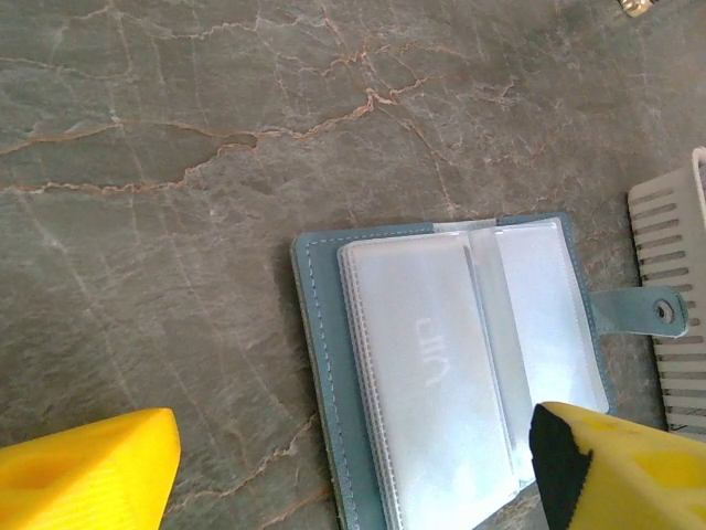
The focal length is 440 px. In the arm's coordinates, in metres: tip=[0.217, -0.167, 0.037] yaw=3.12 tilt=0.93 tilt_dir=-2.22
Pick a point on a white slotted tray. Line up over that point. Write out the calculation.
White slotted tray: pixel (665, 204)
Spot straight below the gripper: (286, 417)
Error right in the image ≈ 0.233 m
Error up in the image ≈ 0.108 m
Image right, in the arm's axes = (cos(yaw), sin(yaw)) = (cos(3.12), sin(3.12)) = (-1.000, 0.022)
Image up, in the arm's axes = (-sin(yaw), cos(yaw)) = (-0.022, -1.000)
Move = error right · image right + error up · image up = 0.233 · (-1.000, 0.022) + 0.108 · (-0.022, -1.000) = (-0.235, -0.103) m
New position = tip + move = (0.217, -0.167) + (-0.235, -0.103) = (-0.018, -0.270) m
Length of the move = √((-0.235)² + (-0.103)²) = 0.257 m
Lined up already (within 0.02 m)? 0.257 ≥ 0.02, so no
